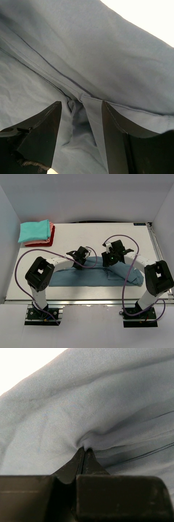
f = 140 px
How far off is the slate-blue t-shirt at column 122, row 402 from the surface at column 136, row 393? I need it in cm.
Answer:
1.3 cm
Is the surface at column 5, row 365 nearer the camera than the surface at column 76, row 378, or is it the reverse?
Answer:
the surface at column 76, row 378
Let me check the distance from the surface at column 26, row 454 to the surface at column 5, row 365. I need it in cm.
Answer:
9.3 cm
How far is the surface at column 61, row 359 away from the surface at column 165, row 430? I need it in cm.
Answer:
10.3 cm
